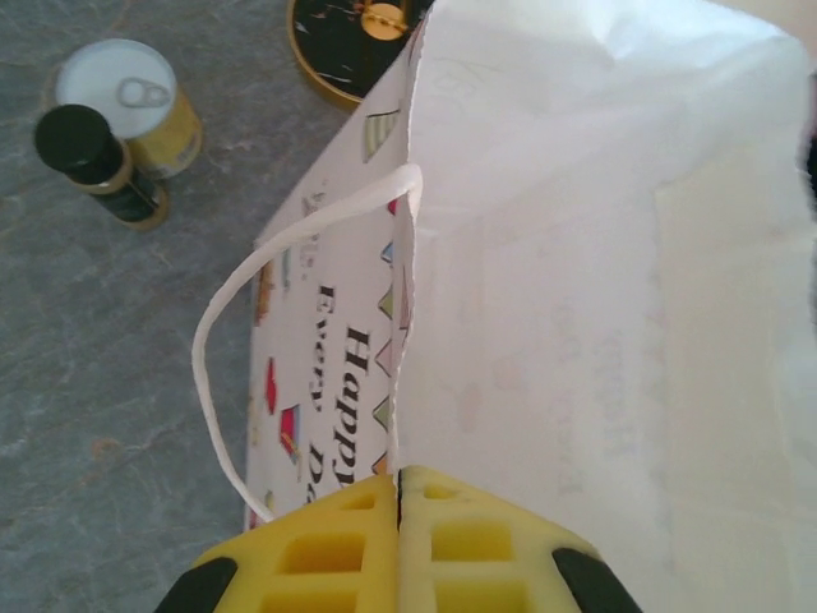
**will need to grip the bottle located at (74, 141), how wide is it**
1.5in

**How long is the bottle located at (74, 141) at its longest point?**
4.1in

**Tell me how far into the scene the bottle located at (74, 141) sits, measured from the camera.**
11.0in

